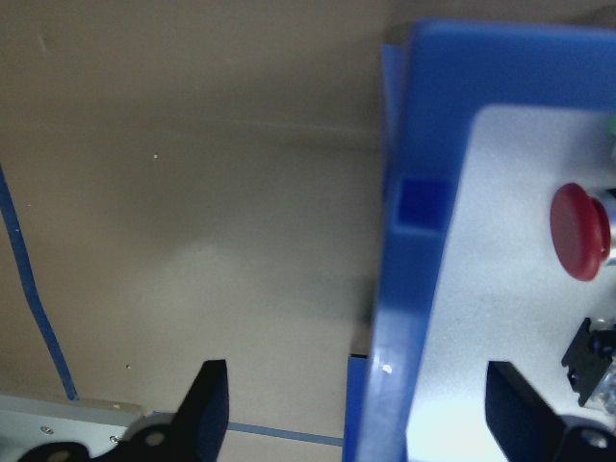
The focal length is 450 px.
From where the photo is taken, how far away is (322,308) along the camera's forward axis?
0.905ft

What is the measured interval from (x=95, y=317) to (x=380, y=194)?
0.688ft

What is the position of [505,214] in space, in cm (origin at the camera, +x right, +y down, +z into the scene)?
(9.9, -0.9, 22.7)

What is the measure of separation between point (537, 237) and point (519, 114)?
6.7cm

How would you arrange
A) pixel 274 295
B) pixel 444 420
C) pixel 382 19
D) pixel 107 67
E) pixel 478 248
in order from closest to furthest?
pixel 382 19 → pixel 107 67 → pixel 478 248 → pixel 274 295 → pixel 444 420

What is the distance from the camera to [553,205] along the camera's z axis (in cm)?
21.2

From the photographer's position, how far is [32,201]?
0.260m

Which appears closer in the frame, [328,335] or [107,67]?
[107,67]

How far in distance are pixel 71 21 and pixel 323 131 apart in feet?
0.421

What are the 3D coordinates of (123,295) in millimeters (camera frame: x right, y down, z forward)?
(-122, 41, 289)

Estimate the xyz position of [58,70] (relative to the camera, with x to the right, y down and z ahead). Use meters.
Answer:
(-0.125, -0.079, 0.219)

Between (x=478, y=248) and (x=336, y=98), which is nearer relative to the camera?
(x=336, y=98)

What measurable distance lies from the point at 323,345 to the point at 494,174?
0.491ft

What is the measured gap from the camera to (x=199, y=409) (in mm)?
115

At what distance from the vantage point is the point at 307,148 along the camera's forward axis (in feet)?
0.738

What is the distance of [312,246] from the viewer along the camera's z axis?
25.4cm

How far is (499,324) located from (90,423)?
1.024ft

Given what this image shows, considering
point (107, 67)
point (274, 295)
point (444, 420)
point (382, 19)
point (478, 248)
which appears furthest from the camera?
point (444, 420)

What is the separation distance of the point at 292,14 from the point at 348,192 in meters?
0.089

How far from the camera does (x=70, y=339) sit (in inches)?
12.44

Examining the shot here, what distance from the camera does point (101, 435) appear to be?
1.172 ft

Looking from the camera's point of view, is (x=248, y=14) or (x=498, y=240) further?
(x=498, y=240)

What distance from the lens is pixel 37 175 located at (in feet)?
0.822
